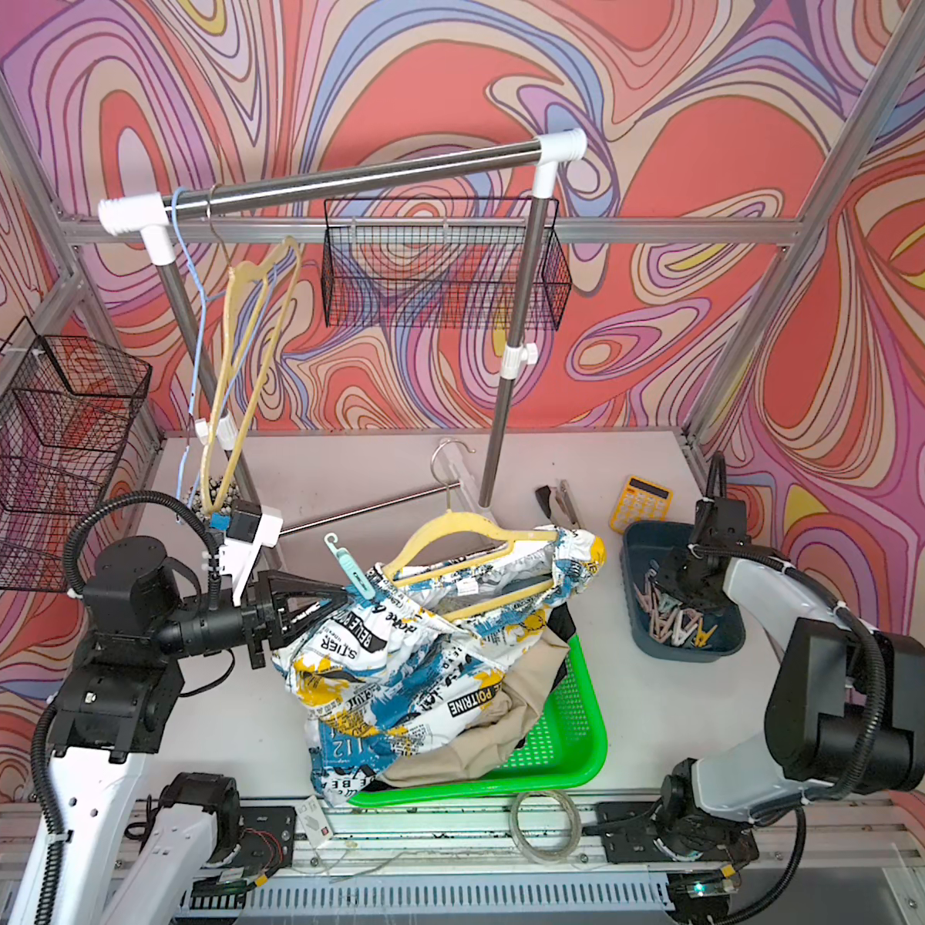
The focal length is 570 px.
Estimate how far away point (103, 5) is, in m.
0.712
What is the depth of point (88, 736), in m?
0.441
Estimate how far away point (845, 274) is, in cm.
84.2
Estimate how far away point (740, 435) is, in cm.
110.6
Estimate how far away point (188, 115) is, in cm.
80.7
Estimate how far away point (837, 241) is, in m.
0.860
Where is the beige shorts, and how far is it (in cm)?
(487, 742), 72.0 cm
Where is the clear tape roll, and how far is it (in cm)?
(526, 850), 72.5 cm
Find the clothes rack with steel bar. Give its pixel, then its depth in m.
(156, 216), 0.487 m
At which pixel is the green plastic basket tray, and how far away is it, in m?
(563, 745), 0.820 m
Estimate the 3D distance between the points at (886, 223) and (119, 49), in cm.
106.4
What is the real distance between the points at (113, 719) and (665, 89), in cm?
101.0
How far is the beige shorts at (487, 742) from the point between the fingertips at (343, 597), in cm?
30.9
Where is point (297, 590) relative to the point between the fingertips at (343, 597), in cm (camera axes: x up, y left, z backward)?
1.3, 4.1, 3.0
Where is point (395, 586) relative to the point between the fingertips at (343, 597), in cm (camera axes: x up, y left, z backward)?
0.8, -5.3, -2.2
